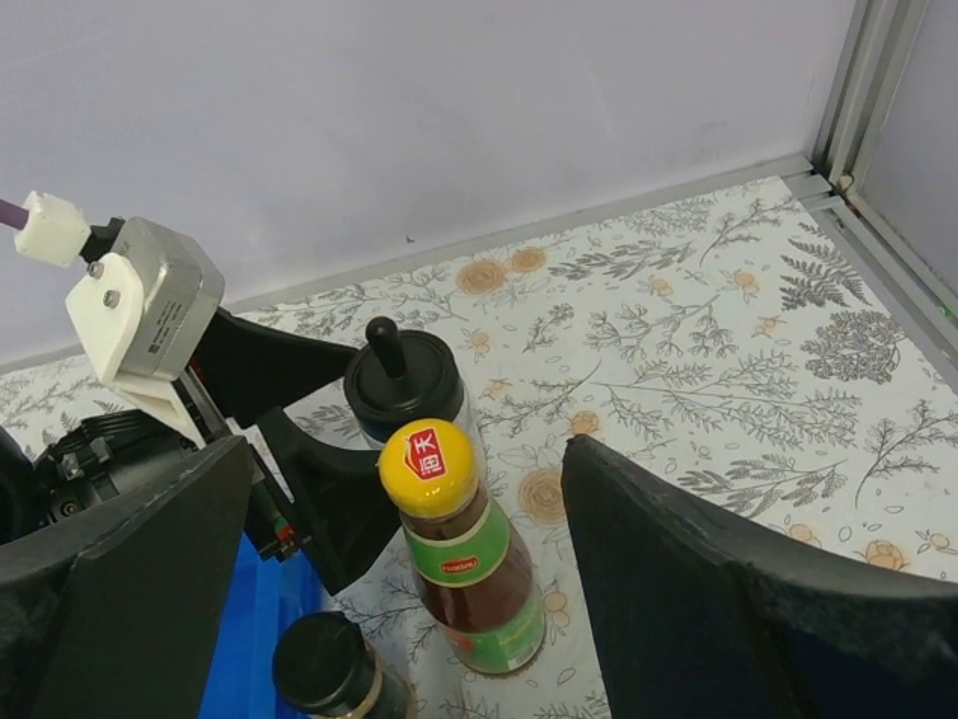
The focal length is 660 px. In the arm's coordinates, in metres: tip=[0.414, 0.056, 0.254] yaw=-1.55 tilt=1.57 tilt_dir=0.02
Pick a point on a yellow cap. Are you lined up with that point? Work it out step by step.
Yellow cap: pixel (429, 456)
Spot straight below the gripper: (526, 707)
Gap right in the picture ~ -0.006 m
Gap up in the picture ~ 0.036 m
Picture right, in the arm's axes = (cos(yaw), sin(yaw)) = (cos(-1.55), sin(-1.55)) = (0.021, -1.000)
Picture up, in the arm's axes = (-sin(yaw), cos(yaw)) = (1.000, 0.021)
Move = gap right * picture right + gap up * picture up = -0.006 * (0.021, -1.000) + 0.036 * (1.000, 0.021) = (0.036, 0.007) m
Target = tip + move = (0.414, 0.056) + (0.036, 0.007) = (0.450, 0.063) m
Length of the move = sqrt(0.036**2 + 0.007**2) = 0.037 m
Lined up (within 0.02 m)? 0.037 >= 0.02, so no
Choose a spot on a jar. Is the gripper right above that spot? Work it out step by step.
Jar: pixel (473, 567)
Spot straight below the gripper: (526, 707)
Gap right in the picture ~ -0.003 m
Gap up in the picture ~ 0.019 m
Picture right, in the arm's axes = (cos(yaw), sin(yaw)) = (cos(-1.55), sin(-1.55)) = (0.021, -1.000)
Picture up, in the arm's axes = (-sin(yaw), cos(yaw)) = (1.000, 0.021)
Move = gap right * picture right + gap up * picture up = -0.003 * (0.021, -1.000) + 0.019 * (1.000, 0.021) = (0.019, 0.003) m
Target = tip + move = (0.414, 0.056) + (0.019, 0.003) = (0.433, 0.059) m
Length of the move = sqrt(0.019**2 + 0.003**2) = 0.019 m
Lined up (within 0.02 m)? 0.019 < 0.02, so yes
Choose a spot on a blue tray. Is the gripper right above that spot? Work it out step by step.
Blue tray: pixel (278, 592)
Spot straight below the gripper: (526, 707)
Gap right in the picture ~ -0.106 m
Gap up in the picture ~ 0.038 m
Picture right, in the arm's axes = (cos(yaw), sin(yaw)) = (cos(-1.55), sin(-1.55)) = (0.021, -1.000)
Picture up, in the arm's axes = (-sin(yaw), cos(yaw)) = (1.000, 0.021)
Move = gap right * picture right + gap up * picture up = -0.106 * (0.021, -1.000) + 0.038 * (1.000, 0.021) = (0.036, 0.107) m
Target = tip + move = (0.414, 0.056) + (0.036, 0.107) = (0.450, 0.163) m
Length of the move = sqrt(0.036**2 + 0.107**2) = 0.113 m
Lined up (within 0.02 m)? 0.113 >= 0.02, so no
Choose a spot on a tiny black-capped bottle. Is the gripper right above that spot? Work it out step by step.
Tiny black-capped bottle: pixel (402, 381)
Spot straight below the gripper: (526, 707)
Gap right in the picture ~ -0.036 m
Gap up in the picture ~ 0.134 m
Picture right, in the arm's axes = (cos(yaw), sin(yaw)) = (cos(-1.55), sin(-1.55)) = (0.021, -1.000)
Picture up, in the arm's axes = (-sin(yaw), cos(yaw)) = (1.000, 0.021)
Move = gap right * picture right + gap up * picture up = -0.036 * (0.021, -1.000) + 0.134 * (1.000, 0.021) = (0.133, 0.039) m
Target = tip + move = (0.414, 0.056) + (0.133, 0.039) = (0.547, 0.095) m
Length of the move = sqrt(0.133**2 + 0.039**2) = 0.139 m
Lined up (within 0.02 m)? 0.139 >= 0.02, so no
